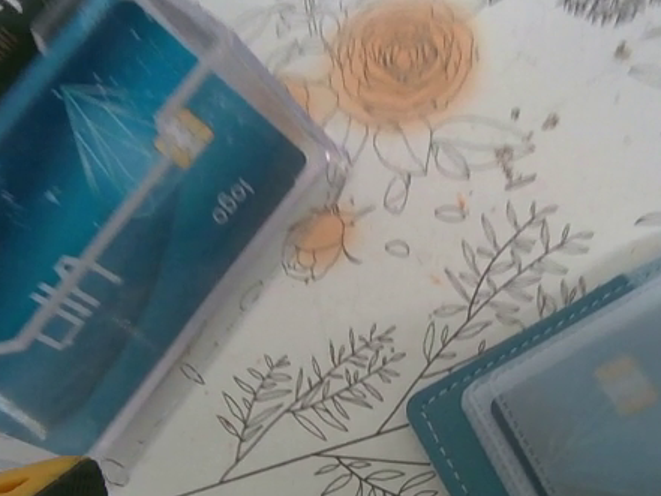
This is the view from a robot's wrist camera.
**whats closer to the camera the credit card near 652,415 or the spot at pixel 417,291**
The credit card near 652,415.

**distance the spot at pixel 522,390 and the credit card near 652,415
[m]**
Around 0.026 m.

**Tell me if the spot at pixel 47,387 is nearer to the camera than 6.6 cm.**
No.

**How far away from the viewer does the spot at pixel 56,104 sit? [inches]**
Around 4.9 in.

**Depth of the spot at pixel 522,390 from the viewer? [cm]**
Around 12.3 cm.

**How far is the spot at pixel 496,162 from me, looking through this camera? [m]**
Around 0.147 m.

